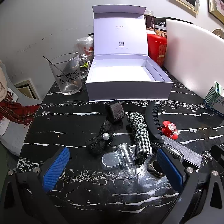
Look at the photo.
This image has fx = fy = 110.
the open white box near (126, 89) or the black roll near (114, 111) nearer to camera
the black roll
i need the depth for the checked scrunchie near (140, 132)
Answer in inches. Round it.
about 7 inches
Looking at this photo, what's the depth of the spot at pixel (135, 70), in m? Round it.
about 0.40 meters
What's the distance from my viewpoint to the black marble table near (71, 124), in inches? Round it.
about 9 inches
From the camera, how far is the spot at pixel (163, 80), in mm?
about 286 millimeters
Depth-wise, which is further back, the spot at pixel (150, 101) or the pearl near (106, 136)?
the spot at pixel (150, 101)
